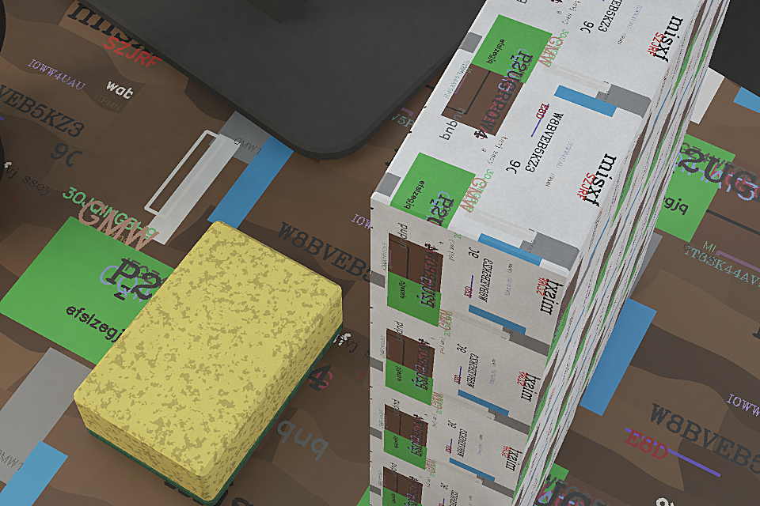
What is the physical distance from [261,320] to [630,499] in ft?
0.596

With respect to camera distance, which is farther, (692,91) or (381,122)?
(381,122)

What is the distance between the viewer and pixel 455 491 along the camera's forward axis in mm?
470

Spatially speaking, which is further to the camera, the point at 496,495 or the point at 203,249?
the point at 203,249

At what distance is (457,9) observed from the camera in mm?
738

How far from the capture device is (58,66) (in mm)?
728

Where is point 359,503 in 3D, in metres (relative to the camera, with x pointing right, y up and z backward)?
(-0.009, -0.111, -0.600)

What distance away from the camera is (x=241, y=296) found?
61.1cm

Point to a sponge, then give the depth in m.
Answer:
(211, 361), 0.594 m

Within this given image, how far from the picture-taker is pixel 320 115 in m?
0.700

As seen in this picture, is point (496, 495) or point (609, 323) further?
point (609, 323)

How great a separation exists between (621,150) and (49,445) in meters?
0.358

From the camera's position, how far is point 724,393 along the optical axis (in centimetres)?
63.0

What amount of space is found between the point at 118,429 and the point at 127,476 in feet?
0.110

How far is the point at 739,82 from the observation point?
564 mm

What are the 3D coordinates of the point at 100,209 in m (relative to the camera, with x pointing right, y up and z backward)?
(-0.140, 0.022, -0.680)

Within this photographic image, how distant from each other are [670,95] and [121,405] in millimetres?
285

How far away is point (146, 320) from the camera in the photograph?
0.604m
